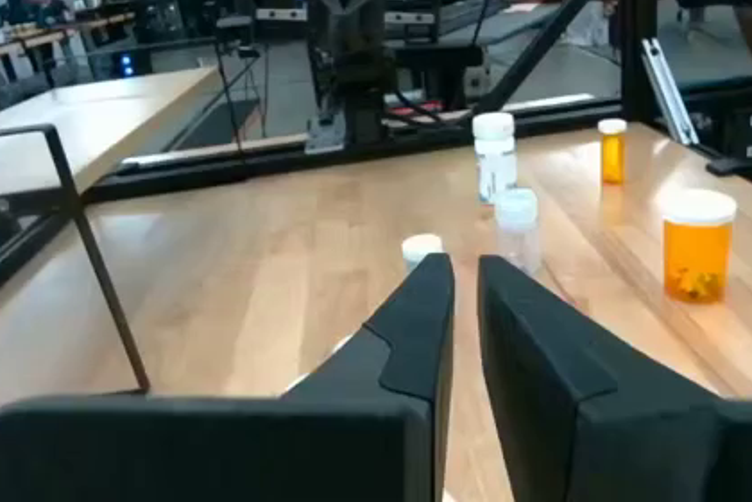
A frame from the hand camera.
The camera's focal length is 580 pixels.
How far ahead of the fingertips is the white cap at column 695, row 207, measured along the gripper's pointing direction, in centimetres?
~25.2 centimetres
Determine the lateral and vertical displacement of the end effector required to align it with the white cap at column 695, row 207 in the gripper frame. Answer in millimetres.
176 millimetres right, 85 millimetres down
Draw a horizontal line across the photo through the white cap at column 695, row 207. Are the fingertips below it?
yes
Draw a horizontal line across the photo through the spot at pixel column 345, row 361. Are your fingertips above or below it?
above
